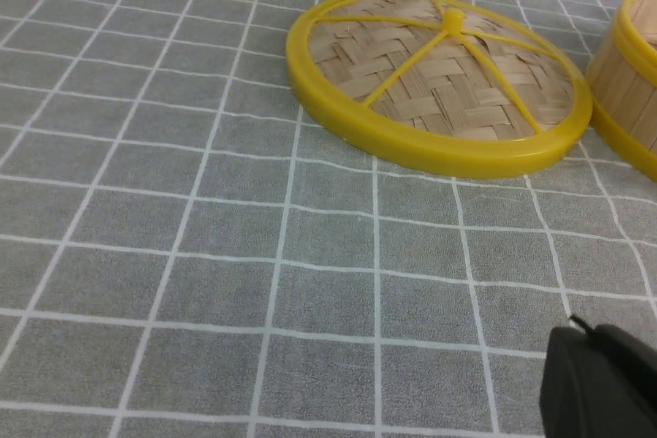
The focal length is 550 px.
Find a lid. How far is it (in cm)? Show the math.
Location: (443, 69)
Endpoints: (313, 28), (571, 109)
Apparent size = sqrt((571 - 313)**2 + (109 - 28)**2) = 270 px
Physical size ~ 18.7 cm
Depth = focal length * physical size / apparent size = 550 * 18.7 / 270 = 38.1 cm
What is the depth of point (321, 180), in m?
0.31
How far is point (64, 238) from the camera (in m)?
0.26
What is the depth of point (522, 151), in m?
0.34
